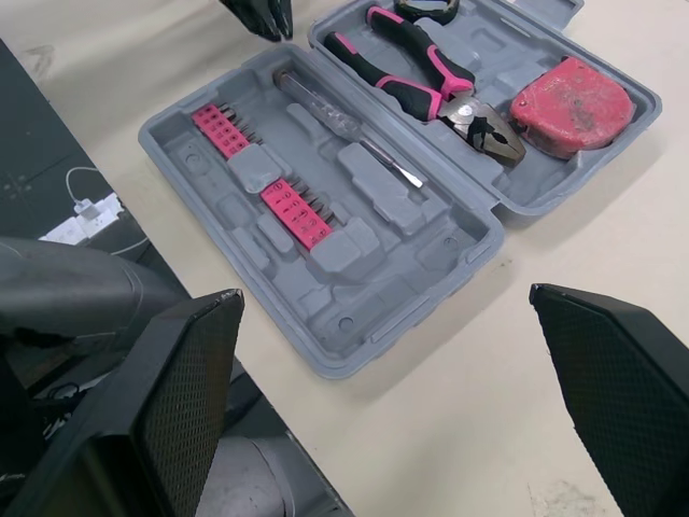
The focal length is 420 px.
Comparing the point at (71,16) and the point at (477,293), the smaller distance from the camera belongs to the point at (477,293).
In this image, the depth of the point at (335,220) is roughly 233 mm.
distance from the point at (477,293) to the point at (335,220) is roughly 85 mm
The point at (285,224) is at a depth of 229 mm.
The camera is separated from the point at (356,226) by 222 mm.
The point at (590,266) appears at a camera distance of 219 mm.
